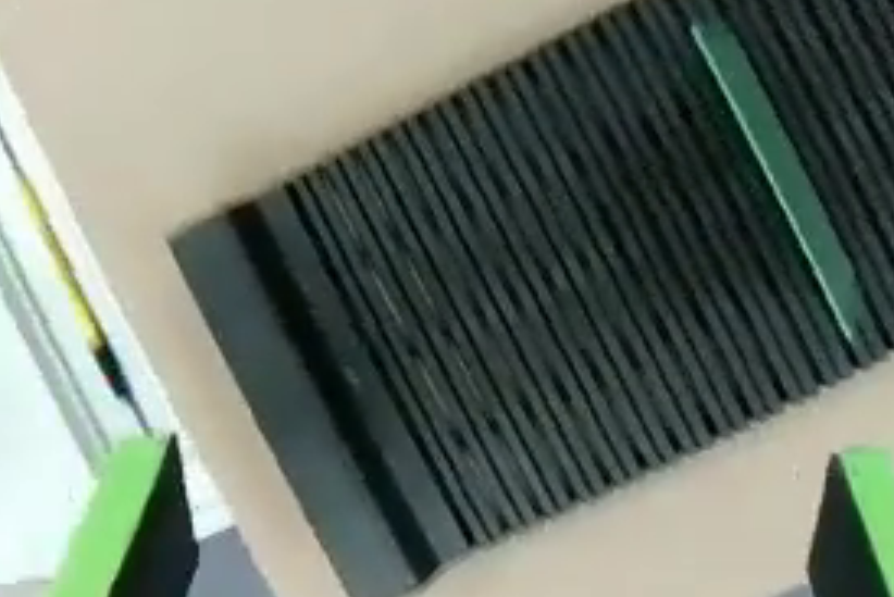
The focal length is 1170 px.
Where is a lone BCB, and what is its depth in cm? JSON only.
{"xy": [781, 187], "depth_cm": 45.2}
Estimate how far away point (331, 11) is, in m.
0.50
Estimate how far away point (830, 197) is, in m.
0.45
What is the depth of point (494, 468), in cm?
47.0
